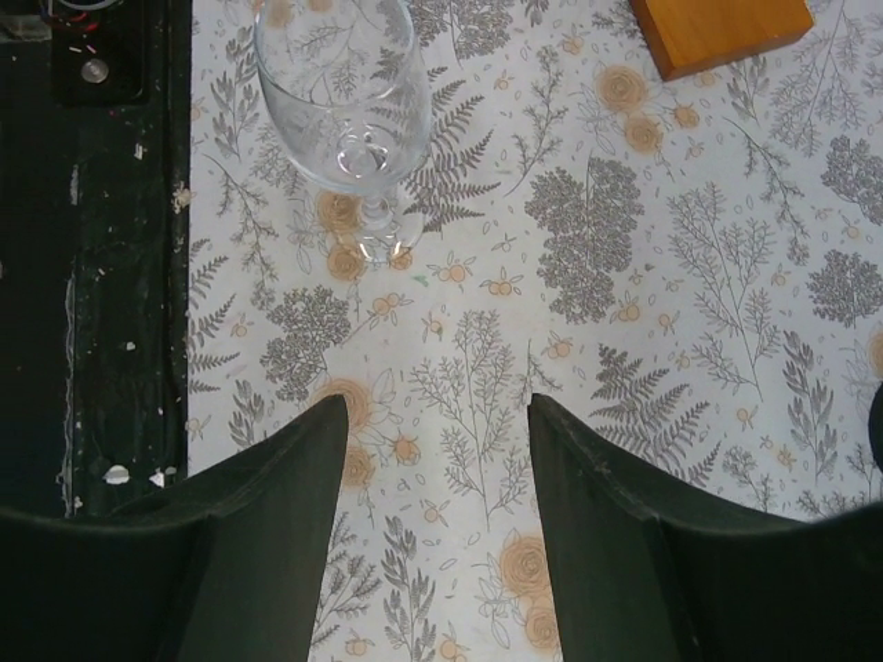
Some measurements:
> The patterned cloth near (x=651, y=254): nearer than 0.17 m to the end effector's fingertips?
nope
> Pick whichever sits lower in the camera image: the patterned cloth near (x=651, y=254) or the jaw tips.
the jaw tips
